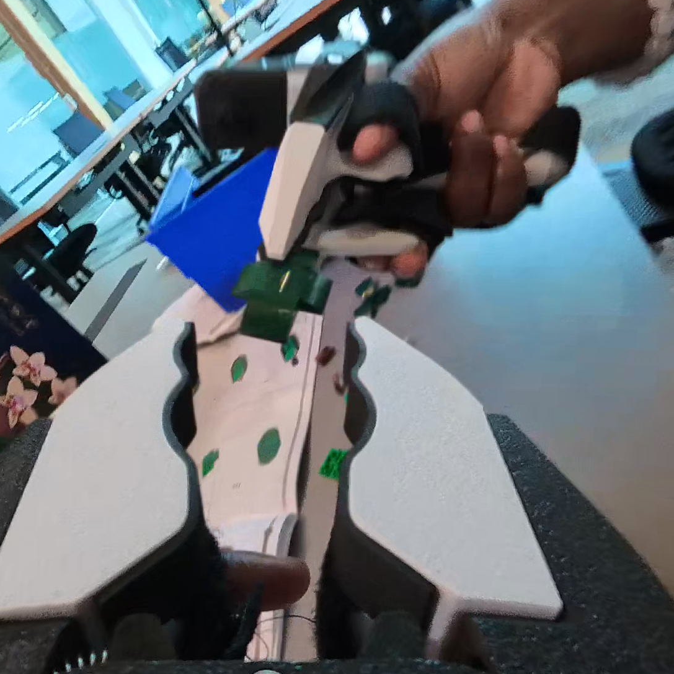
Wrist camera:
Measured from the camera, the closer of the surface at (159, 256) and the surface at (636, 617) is the surface at (636, 617).
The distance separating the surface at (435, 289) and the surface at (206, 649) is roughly 24.5 cm.
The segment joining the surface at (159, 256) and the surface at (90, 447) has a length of 72.7 cm.
